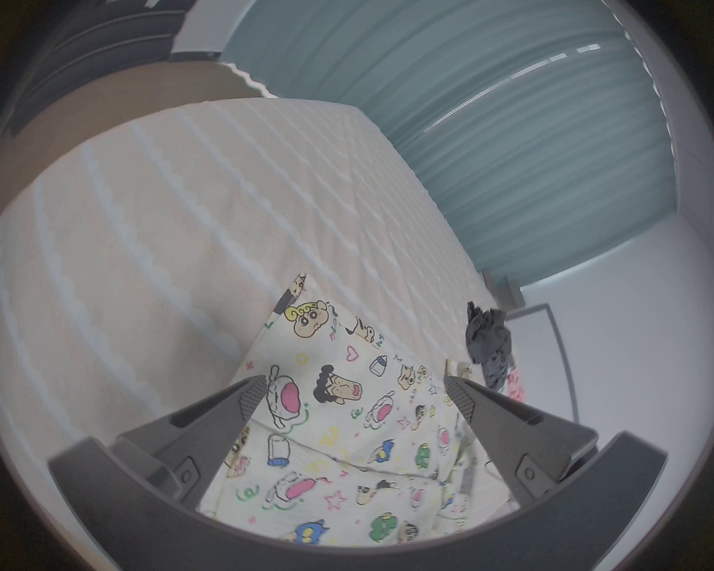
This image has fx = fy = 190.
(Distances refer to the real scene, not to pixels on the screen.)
How far is the point at (428, 443) from the point at (414, 149)? No need to be exact.
The estimated distance from the point at (414, 149) to the point at (428, 443) is 1.46 m.
In the actual world, the point at (238, 412) is how far from the point at (530, 345)? No need to be exact.
Straight-line distance, the point at (238, 412) to the point at (530, 345): 1.91 m.
Is the point at (428, 443) more than 0.14 m from where the picture was taken? Answer yes or no.
Yes
I need to know: is the point at (234, 148) over 0.4 m from the camera? Answer yes or no.
No
Please compute the straight-line distance between the point at (234, 148) and the point at (287, 266). No need to be exact.
Between the point at (234, 148) and the point at (287, 266), the distance is 0.21 m.
Tell me how far into the scene the point at (414, 149) sits, measured from the camera. No need to be exact.
The distance from the camera to the point at (414, 149) is 1.08 m.
Tell me if the point at (352, 425) is beyond 0.09 m from the camera. Answer yes or no.
Yes
